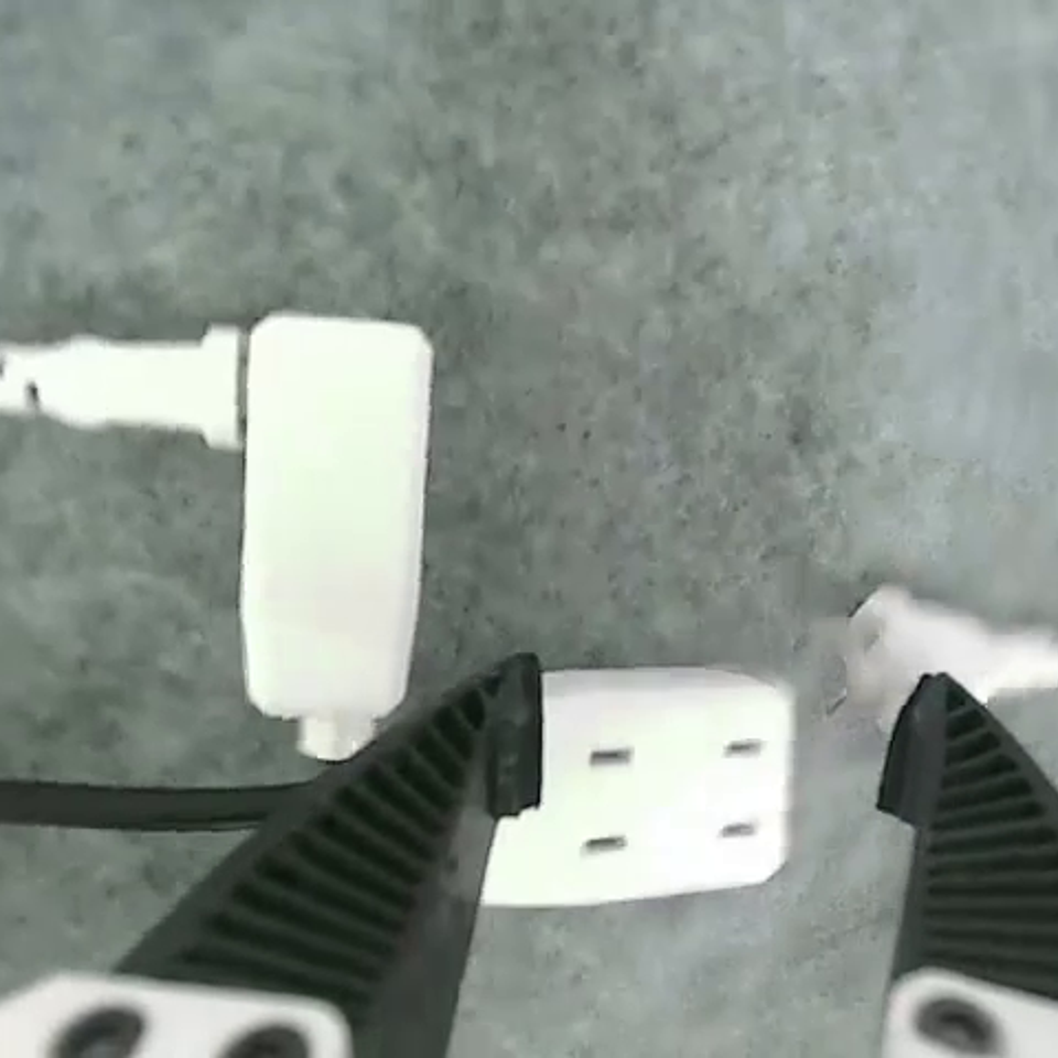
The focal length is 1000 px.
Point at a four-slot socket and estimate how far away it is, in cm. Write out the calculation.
Position in the image: (657, 796)
Endpoints: (638, 668), (638, 898)
Size in pixels = 898 - 668 = 230 px
Physical size: about 3.6 cm
Depth = focal length * physical size / size in pixels = 1000 * 3.6 / 230 = 15.7 cm
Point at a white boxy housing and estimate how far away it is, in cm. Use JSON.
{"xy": [338, 521], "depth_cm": 12.9}
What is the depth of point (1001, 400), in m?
0.188
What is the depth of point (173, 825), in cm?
14.3
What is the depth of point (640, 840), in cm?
15.7
